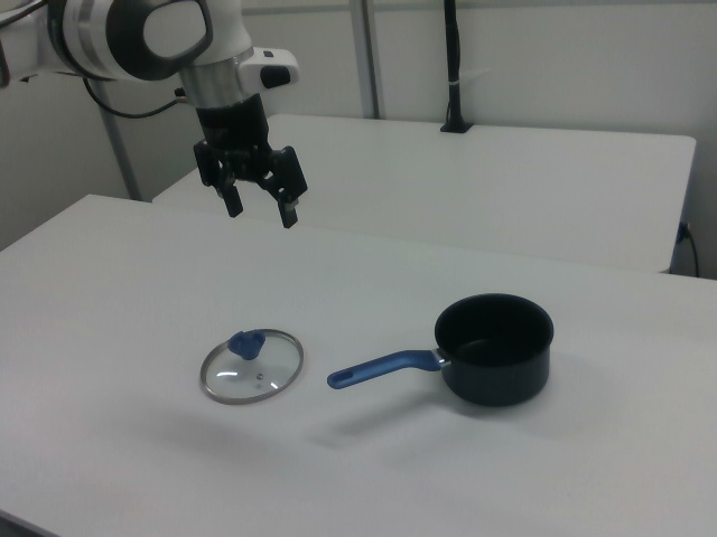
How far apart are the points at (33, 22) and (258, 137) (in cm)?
25.1
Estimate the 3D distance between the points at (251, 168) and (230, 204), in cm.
9.3
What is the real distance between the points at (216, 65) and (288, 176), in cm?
14.6
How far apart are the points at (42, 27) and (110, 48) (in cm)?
10.3
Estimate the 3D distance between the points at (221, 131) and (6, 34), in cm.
22.7
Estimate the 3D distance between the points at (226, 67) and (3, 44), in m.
0.211
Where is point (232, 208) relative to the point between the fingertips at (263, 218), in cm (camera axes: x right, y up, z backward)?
-4.2, 1.4, -1.1
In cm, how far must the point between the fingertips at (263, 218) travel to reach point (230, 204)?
4.9
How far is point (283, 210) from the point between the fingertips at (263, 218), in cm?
5.6
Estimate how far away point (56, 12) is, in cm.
66.1
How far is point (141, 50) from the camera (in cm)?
62.9
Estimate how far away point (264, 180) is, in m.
0.806
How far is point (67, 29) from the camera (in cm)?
65.2
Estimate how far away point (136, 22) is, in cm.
61.8
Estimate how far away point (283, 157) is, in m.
0.780
